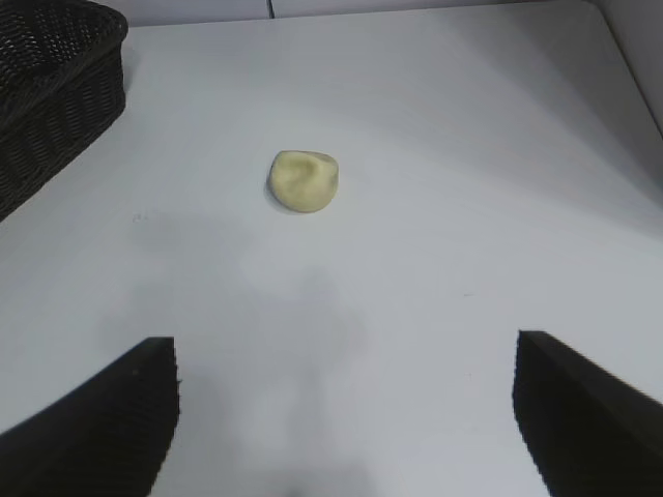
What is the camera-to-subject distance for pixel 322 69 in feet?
1.939

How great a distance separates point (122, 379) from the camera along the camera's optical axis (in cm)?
9.8

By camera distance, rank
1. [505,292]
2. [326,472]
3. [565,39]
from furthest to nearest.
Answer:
[565,39] → [505,292] → [326,472]

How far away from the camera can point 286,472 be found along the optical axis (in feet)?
1.047

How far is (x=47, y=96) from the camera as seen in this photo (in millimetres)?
446

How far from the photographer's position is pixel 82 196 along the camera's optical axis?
492mm

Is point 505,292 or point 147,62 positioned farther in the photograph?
point 147,62

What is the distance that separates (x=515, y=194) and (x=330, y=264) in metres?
0.169

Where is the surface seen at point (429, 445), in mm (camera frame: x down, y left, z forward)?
(126, -57, 323)

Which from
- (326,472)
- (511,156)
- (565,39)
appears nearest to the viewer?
(326,472)

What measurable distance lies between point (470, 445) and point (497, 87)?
368 mm

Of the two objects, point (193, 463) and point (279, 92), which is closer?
point (193, 463)

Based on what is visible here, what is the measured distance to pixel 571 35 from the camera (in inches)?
23.45

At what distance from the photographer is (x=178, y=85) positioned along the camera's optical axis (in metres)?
0.594

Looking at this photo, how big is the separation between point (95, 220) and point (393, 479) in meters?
0.332

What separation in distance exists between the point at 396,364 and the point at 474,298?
7.9 cm

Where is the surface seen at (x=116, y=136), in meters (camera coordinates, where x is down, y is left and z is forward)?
(-0.103, 0.222, 0.544)

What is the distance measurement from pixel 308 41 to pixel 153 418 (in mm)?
586

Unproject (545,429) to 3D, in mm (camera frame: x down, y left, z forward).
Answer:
(38, -41, 105)

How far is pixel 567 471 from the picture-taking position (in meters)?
0.097

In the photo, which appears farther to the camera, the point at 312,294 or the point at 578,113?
the point at 578,113

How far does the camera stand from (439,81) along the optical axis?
0.560 m

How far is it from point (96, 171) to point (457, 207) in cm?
34.0
